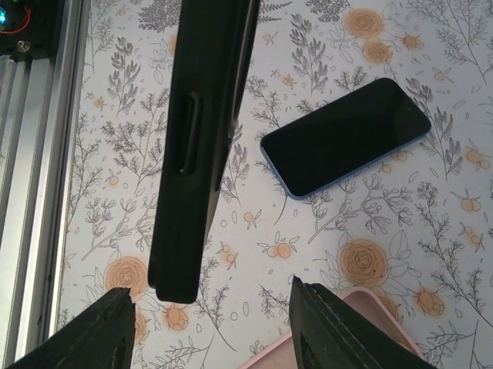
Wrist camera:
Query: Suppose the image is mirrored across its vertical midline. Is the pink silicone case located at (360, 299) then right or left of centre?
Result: left
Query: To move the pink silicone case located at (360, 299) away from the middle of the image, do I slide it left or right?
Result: right
